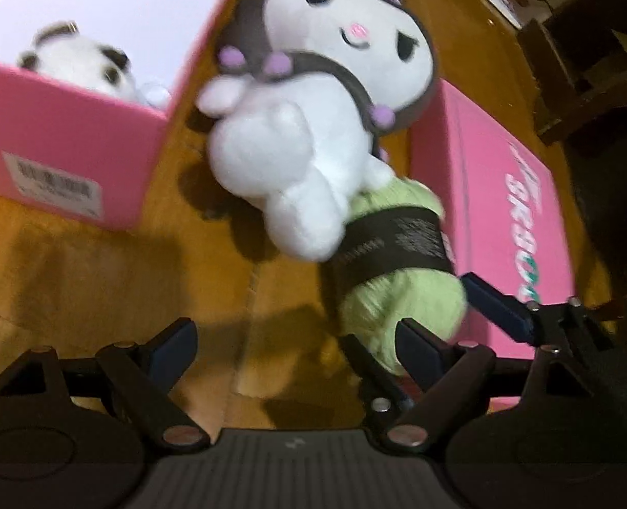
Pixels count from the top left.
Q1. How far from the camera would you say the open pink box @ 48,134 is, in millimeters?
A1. 108 mm

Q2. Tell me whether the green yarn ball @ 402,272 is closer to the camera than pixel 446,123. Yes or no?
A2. Yes

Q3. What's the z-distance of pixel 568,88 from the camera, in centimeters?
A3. 60.4 cm

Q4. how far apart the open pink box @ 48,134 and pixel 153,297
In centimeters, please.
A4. 11.0 cm

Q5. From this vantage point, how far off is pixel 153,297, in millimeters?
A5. 194 mm

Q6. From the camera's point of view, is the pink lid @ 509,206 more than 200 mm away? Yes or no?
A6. Yes

